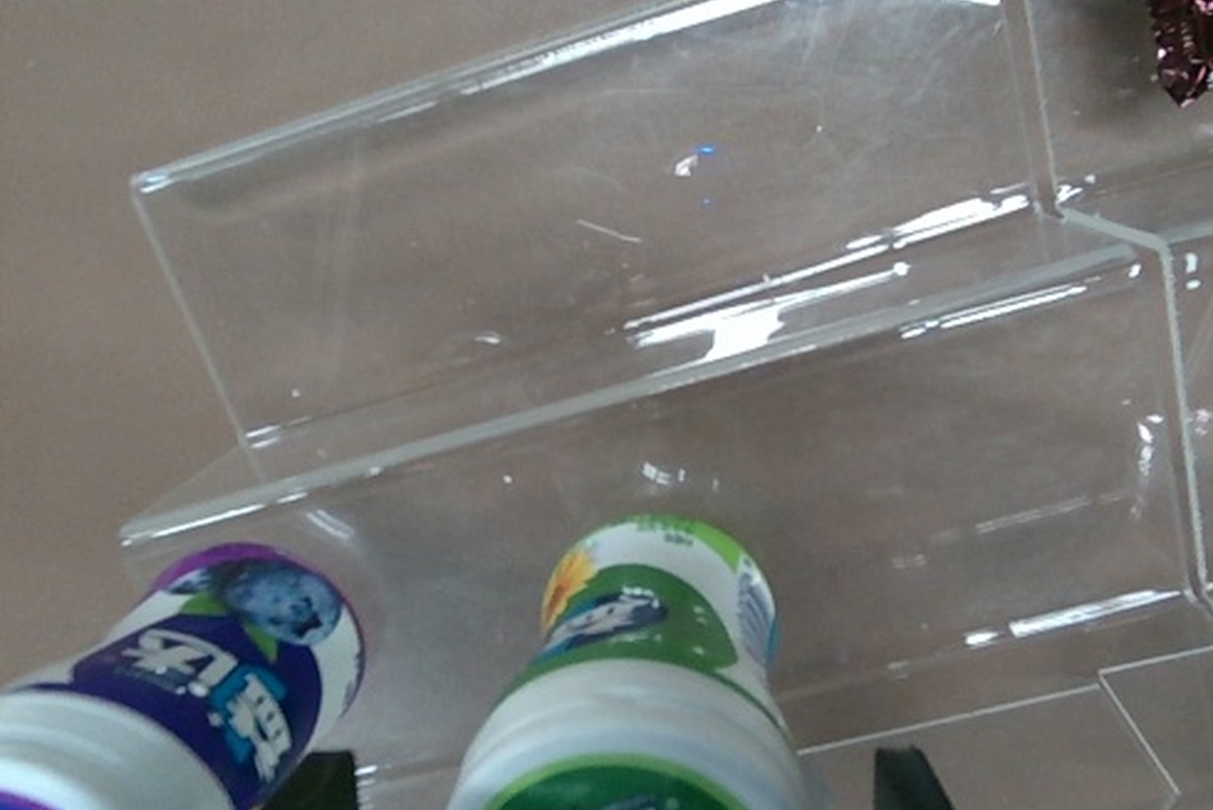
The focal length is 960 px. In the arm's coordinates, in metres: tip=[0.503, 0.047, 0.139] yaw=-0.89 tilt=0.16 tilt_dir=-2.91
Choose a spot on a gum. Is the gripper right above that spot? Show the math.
Gum: pixel (612, 779)
Going straight down, the gripper lands at: (624, 765)
Offset right in the picture ≈ 0.001 m
Offset up in the picture ≈ 0.013 m
Picture right, in the arm's axes = (cos(yaw), sin(yaw)) = (cos(-0.89), sin(-0.89)) = (0.629, -0.777)
Picture up, in the arm's axes = (-sin(yaw), cos(yaw)) = (0.777, 0.629)
Move = offset right · picture right + offset up · picture up = 0.001 · (0.629, -0.777) + 0.013 · (0.777, 0.629) = (0.011, 0.007) m
Goal = tip + move = (0.503, 0.047) + (0.011, 0.007) = (0.514, 0.054) m
Length of the move = √(0.011² + 0.007²) = 0.013 m
Lined up (within 0.02 m)? 0.013 < 0.02, so yes
